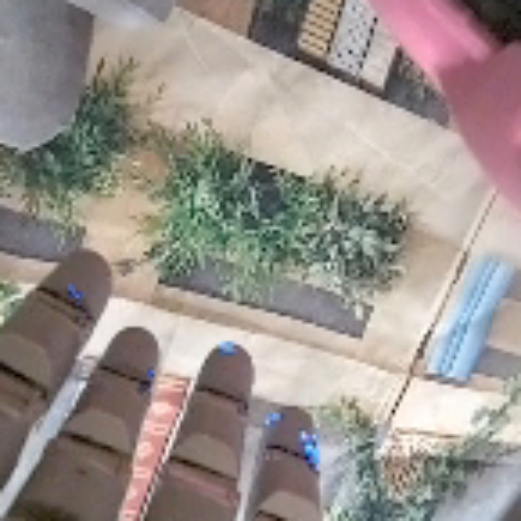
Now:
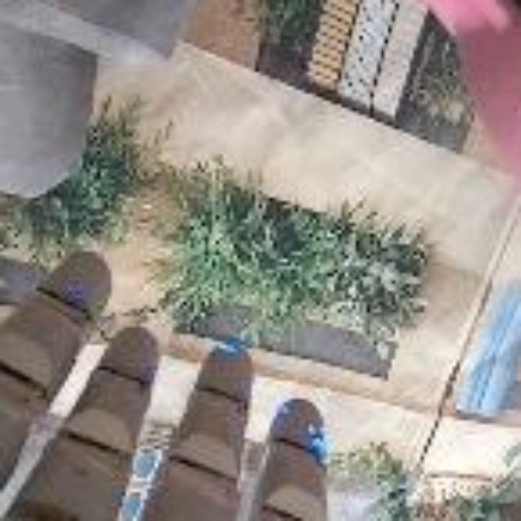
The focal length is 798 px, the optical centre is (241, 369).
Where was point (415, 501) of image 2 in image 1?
[382, 454]
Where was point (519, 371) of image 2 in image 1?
[490, 338]
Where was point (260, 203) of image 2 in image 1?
[246, 165]
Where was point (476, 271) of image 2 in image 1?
[453, 241]
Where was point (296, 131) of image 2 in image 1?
[284, 98]
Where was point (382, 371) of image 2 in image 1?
[357, 332]
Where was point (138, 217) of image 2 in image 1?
[127, 173]
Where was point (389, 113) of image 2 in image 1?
[377, 84]
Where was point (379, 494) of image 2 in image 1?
[347, 446]
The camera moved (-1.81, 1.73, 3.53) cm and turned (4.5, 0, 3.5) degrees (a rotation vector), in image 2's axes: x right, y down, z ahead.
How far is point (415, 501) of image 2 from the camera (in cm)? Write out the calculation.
Match in image 1: (382, 454)
Lens distortion: small, but non-square pixels can throw off triangulation
Estimated depth ≈ 77.9 cm
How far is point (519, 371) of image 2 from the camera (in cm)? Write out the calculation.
Match in image 1: (490, 338)
Lens distortion: small
With the camera's turn undone = (490, 338) rotated by (-4.5, 0, -3.5) degrees = (489, 386)
Disparity in x = 489 − 519 = -30 px
Pixels from centre = 489 − 241 = 248 px
Depth = (focal length × move right − pixels from centre × move ahead) ÷ disparity = (798 × (-1.81) − 248 × 3.53) ÷ (-30) = (-1444.38 − 875.44) ÷ (-30) = -2319.82 ÷ (-30) = 77.3 cm
